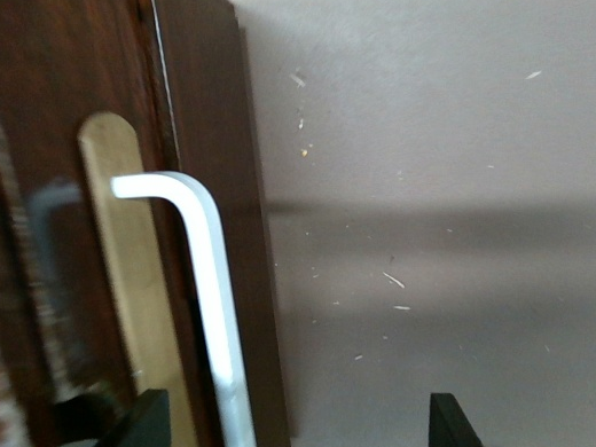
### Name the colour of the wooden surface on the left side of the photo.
The wooden surface is dark brown.

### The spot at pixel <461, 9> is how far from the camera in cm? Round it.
26

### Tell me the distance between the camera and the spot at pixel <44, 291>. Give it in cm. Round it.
12

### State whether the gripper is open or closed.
The gripper is open.

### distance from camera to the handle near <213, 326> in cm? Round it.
16

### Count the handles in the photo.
There is one handle.

